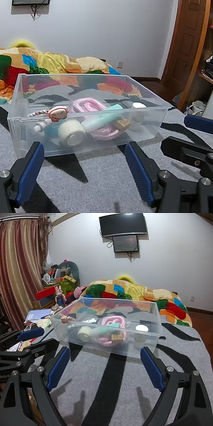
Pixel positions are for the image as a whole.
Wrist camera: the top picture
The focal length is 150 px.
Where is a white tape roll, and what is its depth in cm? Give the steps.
Pixel: (73, 132)
Endpoints: (60, 141), (82, 125)
Apparent size = √((82 − 60)² + (141 − 125)²) = 27 px
Real size ≈ 3.6 cm
Depth = focal length × real size ÷ apparent size = 150 × 3.6 ÷ 27 = 20.0 cm
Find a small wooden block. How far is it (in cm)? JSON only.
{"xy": [122, 122], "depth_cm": 21.3}
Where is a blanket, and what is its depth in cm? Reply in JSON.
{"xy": [85, 192], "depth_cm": 16.3}
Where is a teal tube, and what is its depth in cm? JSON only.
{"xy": [102, 116], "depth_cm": 19.4}
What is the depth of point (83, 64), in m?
0.895
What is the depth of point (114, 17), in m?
1.662
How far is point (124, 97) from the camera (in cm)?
37.5
